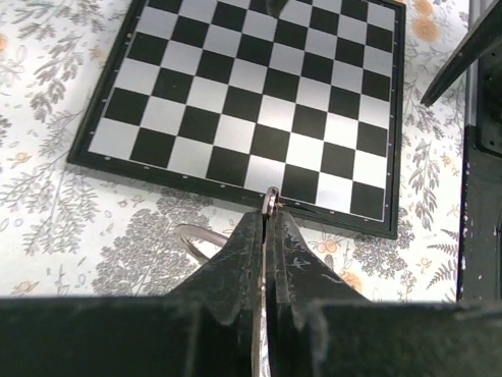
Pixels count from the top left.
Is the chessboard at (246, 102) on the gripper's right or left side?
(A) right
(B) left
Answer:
(B) left
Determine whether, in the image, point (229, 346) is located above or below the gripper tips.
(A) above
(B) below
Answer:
(B) below
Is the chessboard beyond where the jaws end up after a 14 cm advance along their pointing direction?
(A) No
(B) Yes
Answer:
(B) Yes
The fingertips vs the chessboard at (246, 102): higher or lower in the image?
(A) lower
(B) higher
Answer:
(A) lower
